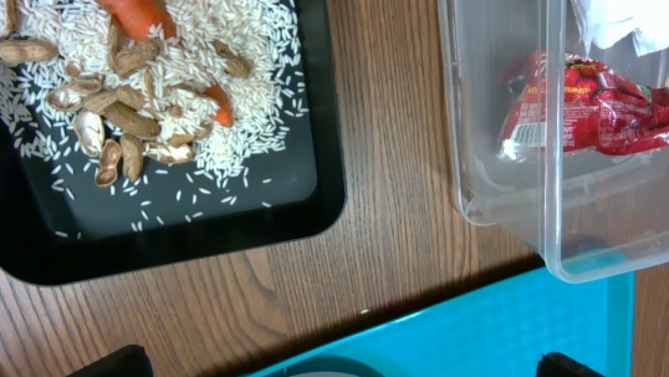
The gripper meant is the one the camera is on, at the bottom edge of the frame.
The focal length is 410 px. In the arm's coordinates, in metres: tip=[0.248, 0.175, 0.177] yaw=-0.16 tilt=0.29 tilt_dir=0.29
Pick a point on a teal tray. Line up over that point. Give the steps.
Teal tray: at (452, 356)
Spot straight below the gripper: (271, 187)
Offset right in the picture ~ 0.147 m
Offset up in the picture ~ -0.157 m
Picture right, in the arm's axes = (cos(yaw), sin(yaw)) = (cos(-0.16), sin(-0.16)) = (0.987, -0.159)
Picture up, in the arm's axes = (-sin(yaw), cos(yaw)) = (0.159, 0.987)
Move = offset right * picture right + offset up * picture up = 0.147 * (0.987, -0.159) + (-0.157) * (0.159, 0.987) = (0.120, -0.178) m
New position = tip + move = (0.248, 0.175) + (0.120, -0.178) = (0.368, -0.003) m
Length of the move = sqrt(0.120**2 + (-0.178)**2) = 0.215 m
Lined up before moving (within 0.02 m)? 0.215 >= 0.02, so no
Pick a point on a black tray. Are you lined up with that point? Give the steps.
Black tray: at (18, 212)
Spot straight below the gripper: (271, 187)
Offset right in the picture ~ -0.141 m
Offset up in the picture ~ -0.005 m
Picture right, in the arm's axes = (cos(yaw), sin(yaw)) = (cos(-0.16), sin(-0.16)) = (0.987, -0.159)
Picture up, in the arm's axes = (-sin(yaw), cos(yaw)) = (0.159, 0.987)
Move = offset right * picture right + offset up * picture up = -0.141 * (0.987, -0.159) + (-0.005) * (0.159, 0.987) = (-0.140, 0.017) m
New position = tip + move = (0.248, 0.175) + (-0.140, 0.017) = (0.108, 0.192) m
Length of the move = sqrt((-0.140)**2 + 0.017**2) = 0.141 m
Lined up (within 0.02 m)? 0.141 >= 0.02, so no
